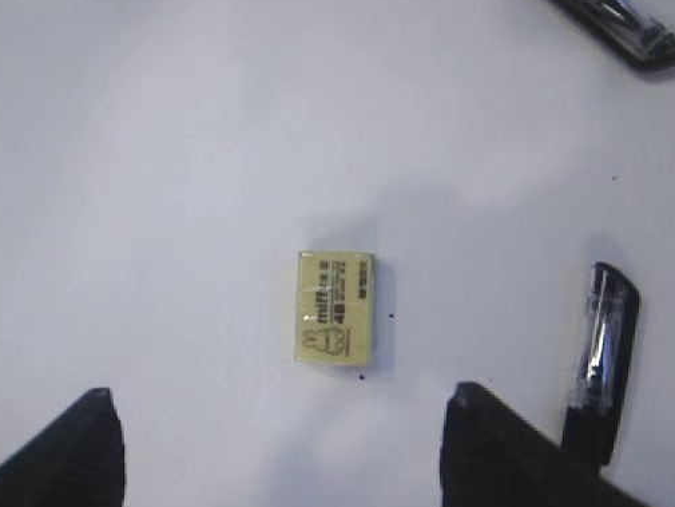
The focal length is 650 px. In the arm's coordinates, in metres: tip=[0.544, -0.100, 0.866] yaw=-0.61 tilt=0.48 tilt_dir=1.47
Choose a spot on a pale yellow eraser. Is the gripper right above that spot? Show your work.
Pale yellow eraser: pixel (337, 311)
Spot straight below the gripper: (331, 353)
Error right in the image ≈ 0.001 m
Error up in the image ≈ 0.012 m
Image right, in the arm's axes = (cos(yaw), sin(yaw)) = (cos(-0.61), sin(-0.61)) = (0.820, -0.573)
Image up, in the arm's axes = (-sin(yaw), cos(yaw)) = (0.573, 0.820)
Move = error right × image right + error up × image up = 0.001 × (0.820, -0.573) + 0.012 × (0.573, 0.820) = (0.008, 0.009) m
Target = tip + move = (0.544, -0.100) + (0.008, 0.009) = (0.552, -0.091) m
Length of the move = √(0.008² + 0.009²) = 0.012 m
Lined up (within 0.02 m)? 0.012 < 0.02, so yes
